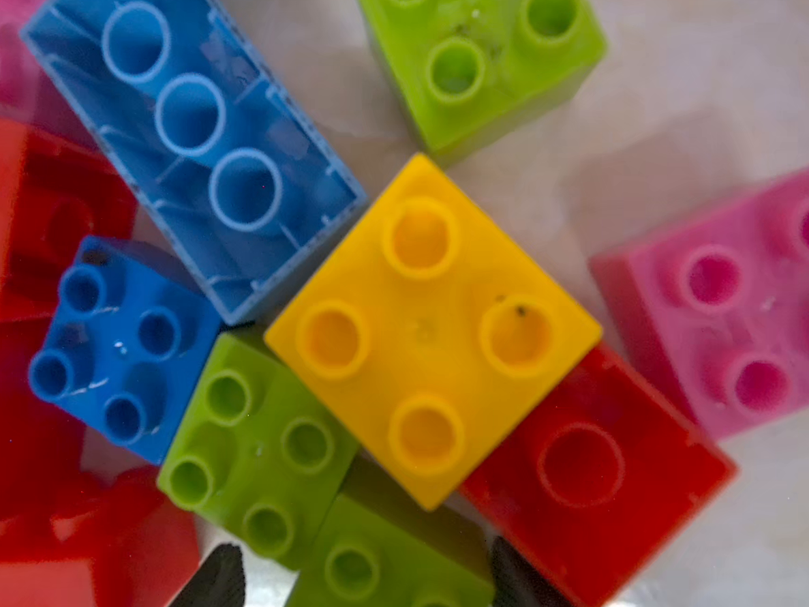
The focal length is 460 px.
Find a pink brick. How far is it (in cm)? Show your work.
Position in the image: (756, 296)
Edges: (713, 208), (799, 408)
Size in the image = √((799 - 713)² + (408 - 208)²) = 218 px
True size ≈ 3.2 cm
Depth = focal length · true size / size in the image = 460 · 3.2 / 218 = 6.8 cm
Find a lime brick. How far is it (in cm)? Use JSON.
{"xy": [480, 26], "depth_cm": 7.6}
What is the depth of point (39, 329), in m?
0.094
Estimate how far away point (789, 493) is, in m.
0.090
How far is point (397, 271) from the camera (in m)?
0.060
